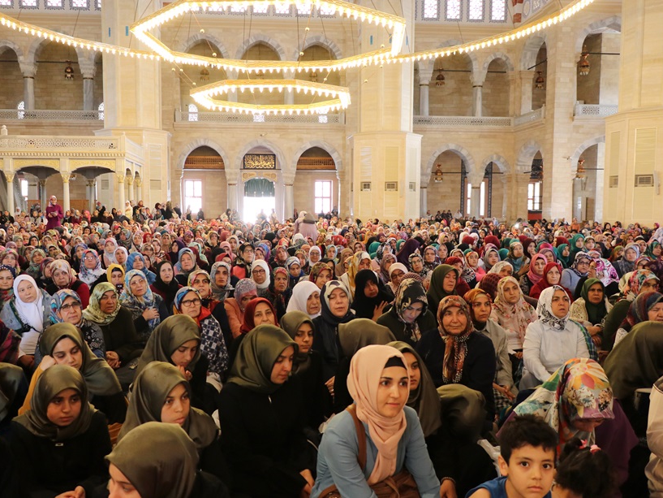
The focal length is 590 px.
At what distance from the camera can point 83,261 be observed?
632cm

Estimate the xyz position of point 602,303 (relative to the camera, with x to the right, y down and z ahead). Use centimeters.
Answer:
(229, 46, 497)

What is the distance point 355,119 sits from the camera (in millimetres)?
22402

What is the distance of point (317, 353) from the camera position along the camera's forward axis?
3297mm

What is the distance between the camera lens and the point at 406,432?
229 centimetres

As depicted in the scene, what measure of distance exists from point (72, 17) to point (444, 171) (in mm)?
15616

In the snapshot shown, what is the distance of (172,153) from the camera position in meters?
22.3

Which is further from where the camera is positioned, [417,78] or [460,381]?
[417,78]

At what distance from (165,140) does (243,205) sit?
19.4 feet

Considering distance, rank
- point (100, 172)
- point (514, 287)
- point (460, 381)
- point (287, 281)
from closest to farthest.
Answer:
point (460, 381) < point (514, 287) < point (287, 281) < point (100, 172)

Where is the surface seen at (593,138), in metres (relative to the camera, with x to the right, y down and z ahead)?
(8.51, -3.58, 19.12)

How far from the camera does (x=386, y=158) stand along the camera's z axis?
60.5 ft

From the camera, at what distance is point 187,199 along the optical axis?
25139 mm

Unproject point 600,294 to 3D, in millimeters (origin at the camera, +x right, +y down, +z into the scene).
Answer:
(2241, 379, 4911)

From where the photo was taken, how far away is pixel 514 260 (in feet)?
24.6

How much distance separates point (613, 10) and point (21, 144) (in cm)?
1787

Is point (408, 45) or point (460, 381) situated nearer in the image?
point (460, 381)

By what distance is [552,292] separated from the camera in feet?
12.1

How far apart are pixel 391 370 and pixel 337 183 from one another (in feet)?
77.4

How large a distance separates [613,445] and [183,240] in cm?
820

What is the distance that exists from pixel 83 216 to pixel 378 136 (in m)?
9.04

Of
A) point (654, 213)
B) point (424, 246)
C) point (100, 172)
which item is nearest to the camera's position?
point (424, 246)

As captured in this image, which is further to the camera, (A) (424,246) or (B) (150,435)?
(A) (424,246)
